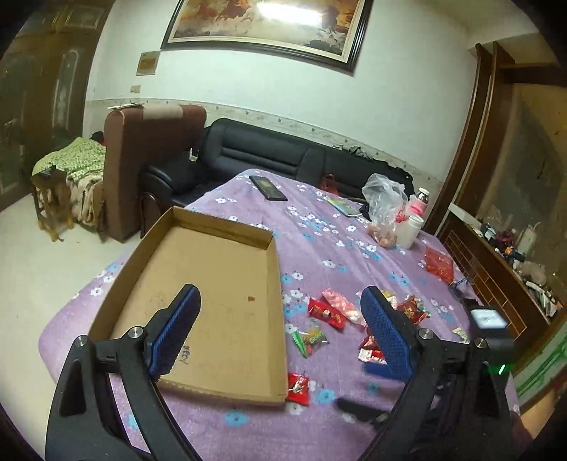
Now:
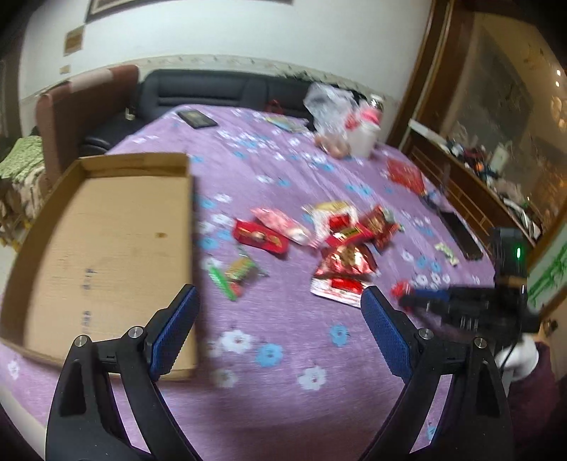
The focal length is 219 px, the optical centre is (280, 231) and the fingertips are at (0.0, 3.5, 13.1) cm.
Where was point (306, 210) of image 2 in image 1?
[359, 296]
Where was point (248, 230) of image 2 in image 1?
[319, 308]
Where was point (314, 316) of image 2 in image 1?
[357, 374]
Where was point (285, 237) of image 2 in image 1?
[344, 316]
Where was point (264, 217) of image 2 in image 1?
[331, 299]
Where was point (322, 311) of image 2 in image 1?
[363, 371]
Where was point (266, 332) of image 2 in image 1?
[325, 381]
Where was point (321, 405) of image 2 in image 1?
[354, 432]
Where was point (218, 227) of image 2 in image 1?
[294, 300]
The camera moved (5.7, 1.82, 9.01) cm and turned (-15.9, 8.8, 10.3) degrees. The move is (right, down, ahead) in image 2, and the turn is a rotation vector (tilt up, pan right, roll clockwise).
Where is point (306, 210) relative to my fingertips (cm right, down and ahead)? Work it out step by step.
In image 1: (359, 296)
Lens distortion: too large to triangulate
Estimated depth ≈ 32.8 cm
Right of the camera = (x − centre x) × depth ÷ focal length = (306 − 280) × 32.8 ÷ 219 = 3.9 cm
Down from the camera = (y − centre y) × depth ÷ focal length = (210 − 231) × 32.8 ÷ 219 = -3.1 cm
From the fingertips = (right, down, depth) − fingertips = (3.9, -3.1, 32.8) − (0.0, 3.5, 13.1) = (3.9, -6.6, 19.7) cm
Between the fingers? no
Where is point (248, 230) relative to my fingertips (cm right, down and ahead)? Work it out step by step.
In image 1: (319, 308)
Lens distortion: too large to triangulate
Estimated depth ≈ 24.5 cm
Right of the camera = (x − centre x) × depth ÷ focal length = (248 − 280) × 24.5 ÷ 219 = -3.6 cm
Down from the camera = (y − centre y) × depth ÷ focal length = (230 − 231) × 24.5 ÷ 219 = -0.1 cm
From the fingertips = (right, down, depth) − fingertips = (-3.6, -0.1, 24.5) − (0.0, 3.5, 13.1) = (-3.6, -3.6, 11.4) cm
Between the fingers? no
